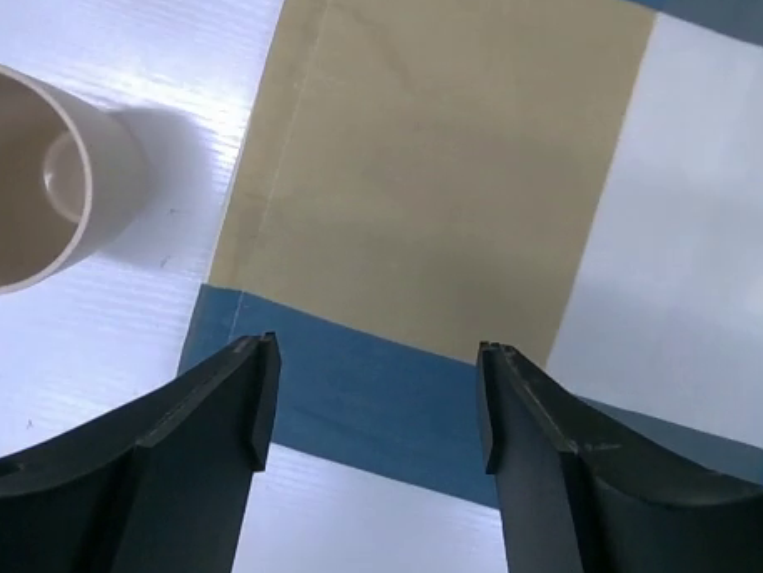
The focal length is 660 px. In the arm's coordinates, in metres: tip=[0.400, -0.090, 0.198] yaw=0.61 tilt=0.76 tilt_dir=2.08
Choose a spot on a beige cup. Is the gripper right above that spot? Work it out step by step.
Beige cup: pixel (0, 179)
Where the gripper would land: (355, 268)
Gap right in the image ≈ -0.157 m
Gap up in the image ≈ 0.043 m
Image right, in the arm's axes = (cos(yaw), sin(yaw)) = (cos(0.61), sin(0.61)) = (0.820, 0.573)
Image up, in the arm's axes = (-sin(yaw), cos(yaw)) = (-0.573, 0.820)
Move = gap right × image right + gap up × image up = -0.157 × (0.820, 0.573) + 0.043 × (-0.573, 0.820) = (-0.153, -0.055) m
Goal = tip + move = (0.400, -0.090) + (-0.153, -0.055) = (0.247, -0.145) m
Length of the move = √((-0.153)² + (-0.055)²) = 0.163 m
Lined up (within 0.02 m)? 0.163 ≥ 0.02, so no
